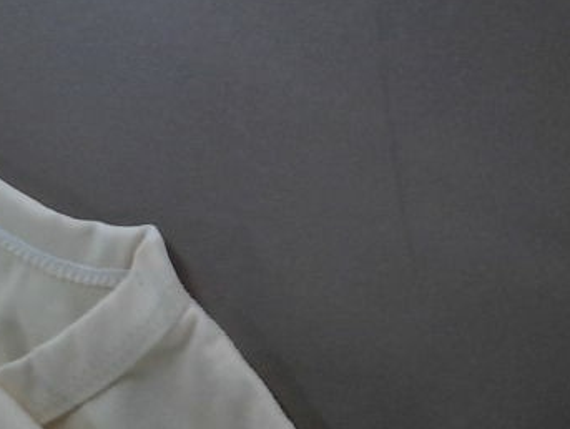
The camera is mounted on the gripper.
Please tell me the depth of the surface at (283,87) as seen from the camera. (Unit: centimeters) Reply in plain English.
Seen from the camera, the surface at (283,87) lies at a depth of 19.0 centimeters.

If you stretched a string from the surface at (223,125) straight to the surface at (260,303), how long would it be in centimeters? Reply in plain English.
The direct distance between the surface at (223,125) and the surface at (260,303) works out to 4.5 centimeters.

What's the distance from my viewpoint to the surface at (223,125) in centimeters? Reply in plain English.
Looking through the camera, the surface at (223,125) is about 19.1 centimeters away.

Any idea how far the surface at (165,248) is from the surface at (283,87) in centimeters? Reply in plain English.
Taking depth into account, the surface at (165,248) and the surface at (283,87) are 4.8 centimeters apart.

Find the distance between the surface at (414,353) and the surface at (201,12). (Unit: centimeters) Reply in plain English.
The direct distance between the surface at (414,353) and the surface at (201,12) works out to 9.9 centimeters.

